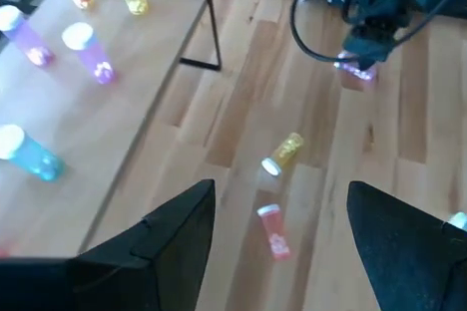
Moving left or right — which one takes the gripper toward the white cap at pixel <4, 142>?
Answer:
left
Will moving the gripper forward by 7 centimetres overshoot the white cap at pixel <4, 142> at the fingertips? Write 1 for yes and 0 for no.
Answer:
0
